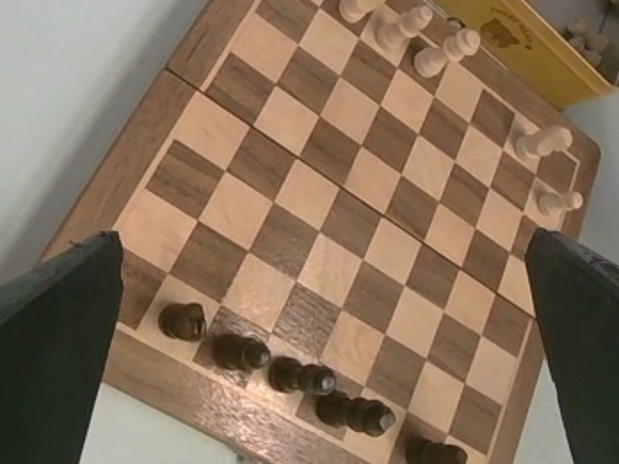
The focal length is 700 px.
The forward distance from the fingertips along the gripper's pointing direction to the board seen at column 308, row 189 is 5.5 in.
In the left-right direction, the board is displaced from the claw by 0.4 in left.
